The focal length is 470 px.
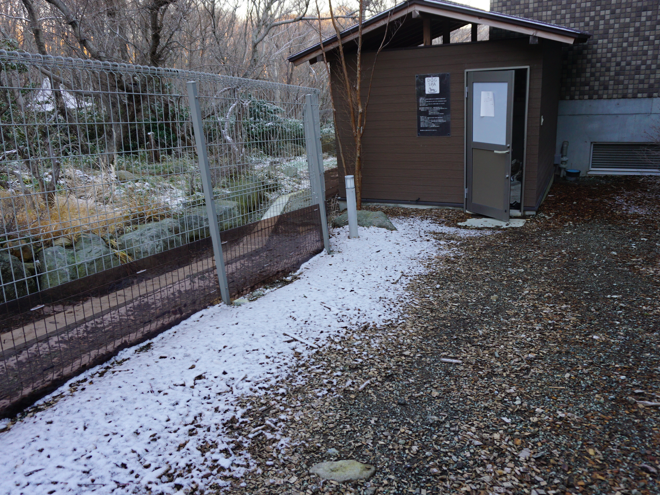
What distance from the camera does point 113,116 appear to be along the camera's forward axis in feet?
10.2

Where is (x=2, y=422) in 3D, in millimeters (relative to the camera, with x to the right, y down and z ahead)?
(-1740, 931, 2497)

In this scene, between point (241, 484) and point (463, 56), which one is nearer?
point (241, 484)

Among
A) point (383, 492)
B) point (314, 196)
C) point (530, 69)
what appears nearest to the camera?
point (383, 492)

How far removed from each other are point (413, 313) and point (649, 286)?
221 centimetres

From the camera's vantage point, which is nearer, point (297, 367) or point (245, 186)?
point (297, 367)

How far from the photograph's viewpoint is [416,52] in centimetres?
723

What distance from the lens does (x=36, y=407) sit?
263cm

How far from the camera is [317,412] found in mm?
2691

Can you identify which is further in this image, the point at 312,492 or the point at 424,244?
the point at 424,244

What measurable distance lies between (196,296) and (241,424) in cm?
155

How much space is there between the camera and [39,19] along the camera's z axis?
9084 millimetres

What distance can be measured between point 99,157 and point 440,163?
563 cm

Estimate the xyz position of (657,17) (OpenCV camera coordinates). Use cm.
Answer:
(604, -425, 859)

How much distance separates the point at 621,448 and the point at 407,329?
1.68 metres

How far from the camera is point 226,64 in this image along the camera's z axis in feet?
39.6

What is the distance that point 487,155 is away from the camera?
6906 millimetres

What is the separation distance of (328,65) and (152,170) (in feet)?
16.8

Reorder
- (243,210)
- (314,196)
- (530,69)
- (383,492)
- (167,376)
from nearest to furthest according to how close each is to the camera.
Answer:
(383,492) → (167,376) → (243,210) → (314,196) → (530,69)

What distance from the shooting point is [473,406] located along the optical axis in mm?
2700

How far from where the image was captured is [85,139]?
3.02 m

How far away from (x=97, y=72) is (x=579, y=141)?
9468mm

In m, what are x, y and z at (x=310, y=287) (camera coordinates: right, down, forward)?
(-0.19, 0.39, 4.46)
